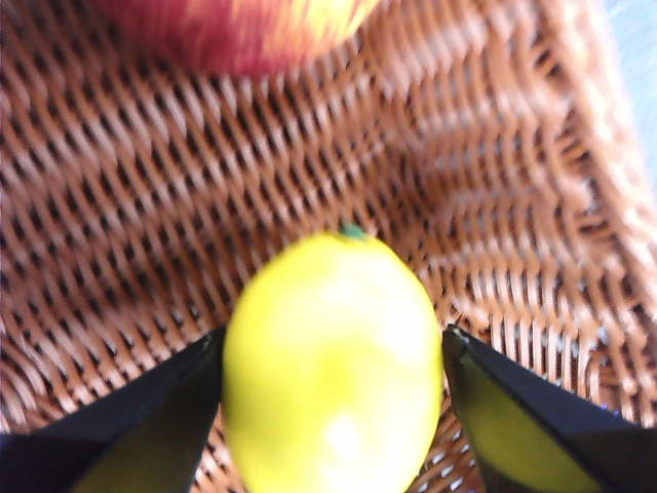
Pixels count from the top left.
> Tell me how far into the scene the spot at x=320, y=262 sits, measured from the camera. Reply in plain English.
I'd estimate 12 centimeters.
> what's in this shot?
A yellow lemon-like fruit sits between dark gripper fingers over a brown woven basket, with part of a red and yellow fruit at the top edge.
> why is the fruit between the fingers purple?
It isn't purple, it's yellow.
> Give the 3D distance separating the spot at x=125, y=44 and the lemon at pixel x=334, y=364. Reply in plain English.
About 10 centimeters apart.
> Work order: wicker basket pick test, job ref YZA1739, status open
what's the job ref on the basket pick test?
The job ref is YZA1739.
> What's the distance to the spot at x=125, y=44 from the camera position? Reply in plain English.
13 centimeters.
> From where this photo was taken, how far away is the spot at x=66, y=234? Reply in plain English.
Somewhere near 14 centimeters.
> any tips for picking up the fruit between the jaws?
Grip both sides gently, then lift straight out.
